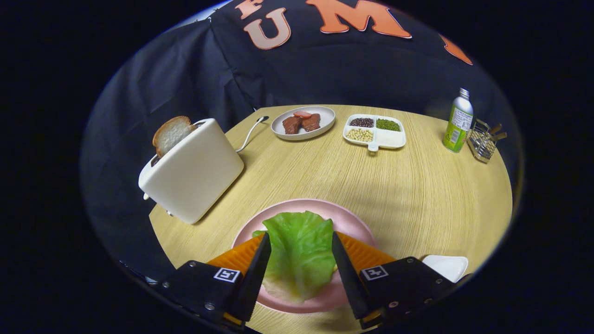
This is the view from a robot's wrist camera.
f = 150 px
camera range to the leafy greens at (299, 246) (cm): 17
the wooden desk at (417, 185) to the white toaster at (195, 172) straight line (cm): 42
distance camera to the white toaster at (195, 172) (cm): 24
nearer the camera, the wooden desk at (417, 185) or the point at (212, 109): wooden desk at (417, 185)
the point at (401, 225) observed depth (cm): 18
